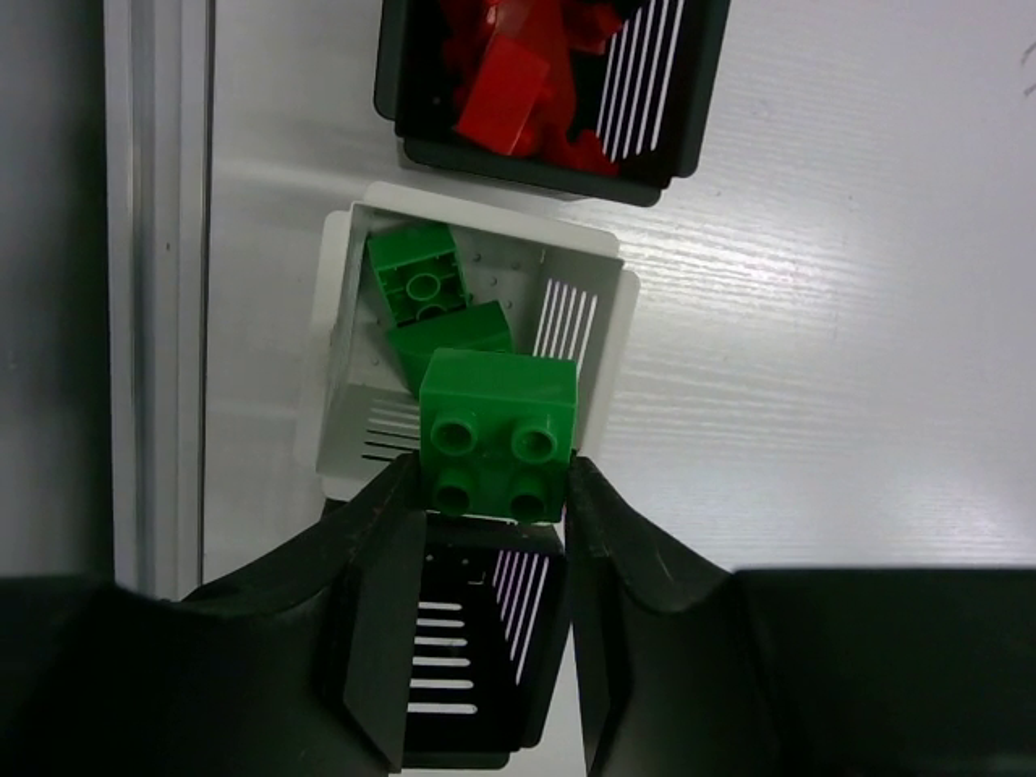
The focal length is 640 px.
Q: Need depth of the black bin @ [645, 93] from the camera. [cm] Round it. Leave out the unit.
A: 20
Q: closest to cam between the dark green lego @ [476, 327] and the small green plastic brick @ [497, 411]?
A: small green plastic brick
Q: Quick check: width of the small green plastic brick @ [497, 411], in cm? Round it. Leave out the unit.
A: 3
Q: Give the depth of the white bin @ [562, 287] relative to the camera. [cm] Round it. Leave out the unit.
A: 24
